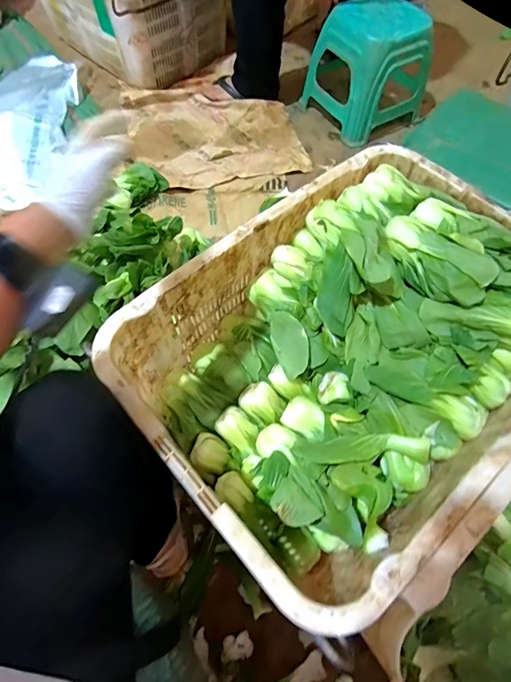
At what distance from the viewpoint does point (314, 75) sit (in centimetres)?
123.2

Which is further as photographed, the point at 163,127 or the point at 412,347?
the point at 163,127

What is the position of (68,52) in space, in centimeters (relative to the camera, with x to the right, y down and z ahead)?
(-79.3, -122.0, 159.8)

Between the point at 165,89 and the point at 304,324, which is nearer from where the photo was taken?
the point at 304,324

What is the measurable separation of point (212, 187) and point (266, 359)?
0.670 metres

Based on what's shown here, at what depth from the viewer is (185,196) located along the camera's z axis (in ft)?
3.589

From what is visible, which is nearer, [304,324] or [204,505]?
[204,505]

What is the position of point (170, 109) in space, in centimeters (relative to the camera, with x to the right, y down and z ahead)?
(-29.1, -79.2, 129.1)

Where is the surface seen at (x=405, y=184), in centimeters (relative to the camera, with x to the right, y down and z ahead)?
(27.0, -28.1, 67.6)

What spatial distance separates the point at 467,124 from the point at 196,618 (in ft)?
3.667

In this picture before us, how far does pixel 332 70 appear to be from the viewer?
50.89 inches

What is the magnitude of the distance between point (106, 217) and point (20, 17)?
49.45 inches

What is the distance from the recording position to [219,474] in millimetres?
600

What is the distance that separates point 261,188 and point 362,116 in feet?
1.234

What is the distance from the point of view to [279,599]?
36.9 centimetres

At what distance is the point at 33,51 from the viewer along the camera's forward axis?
1.479 metres

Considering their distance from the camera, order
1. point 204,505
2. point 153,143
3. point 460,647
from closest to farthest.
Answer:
point 204,505
point 460,647
point 153,143

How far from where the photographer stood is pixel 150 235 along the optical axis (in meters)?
0.842

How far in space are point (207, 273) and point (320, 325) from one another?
0.208m

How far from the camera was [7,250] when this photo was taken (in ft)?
1.037

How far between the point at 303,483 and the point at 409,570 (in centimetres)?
19.3

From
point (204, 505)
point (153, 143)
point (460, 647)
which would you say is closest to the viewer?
point (204, 505)

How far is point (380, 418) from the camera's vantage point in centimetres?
55.0
